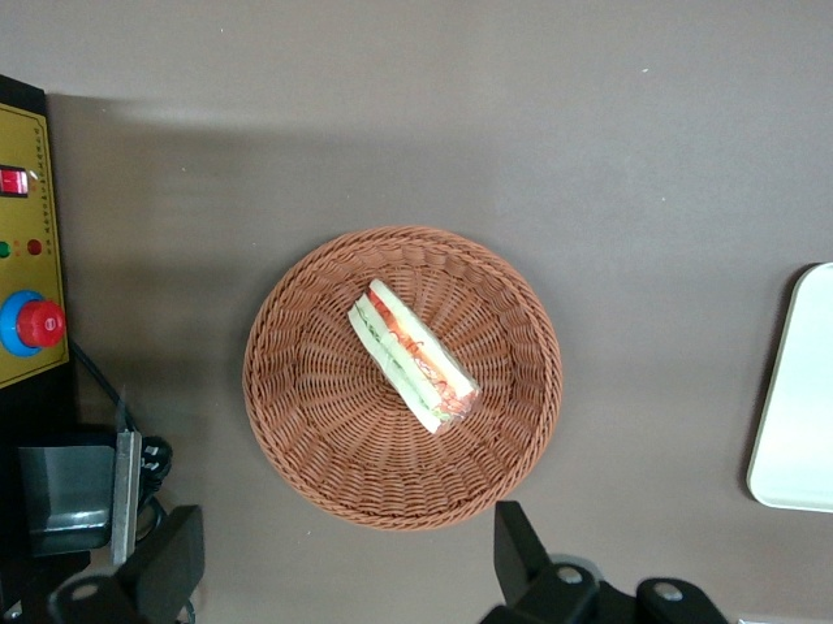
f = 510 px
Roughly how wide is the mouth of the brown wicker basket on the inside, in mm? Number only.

273

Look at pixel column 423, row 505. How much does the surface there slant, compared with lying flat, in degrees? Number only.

55

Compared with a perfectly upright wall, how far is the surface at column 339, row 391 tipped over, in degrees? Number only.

87

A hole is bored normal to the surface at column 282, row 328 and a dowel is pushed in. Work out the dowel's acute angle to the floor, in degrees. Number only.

29

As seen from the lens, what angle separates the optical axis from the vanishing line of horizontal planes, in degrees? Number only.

81

